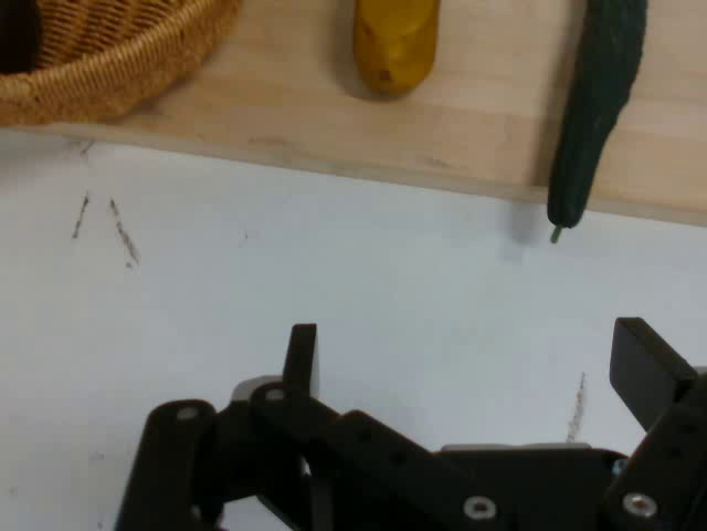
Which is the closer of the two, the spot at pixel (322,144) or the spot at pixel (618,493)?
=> the spot at pixel (618,493)
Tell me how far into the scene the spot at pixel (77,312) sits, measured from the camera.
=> 0.358 m
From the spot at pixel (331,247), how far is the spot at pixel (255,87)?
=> 0.109 m
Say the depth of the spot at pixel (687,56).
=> 0.401 m
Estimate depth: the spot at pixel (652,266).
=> 0.372 m
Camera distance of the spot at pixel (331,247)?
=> 0.373 m
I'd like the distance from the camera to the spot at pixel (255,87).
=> 0.399 m
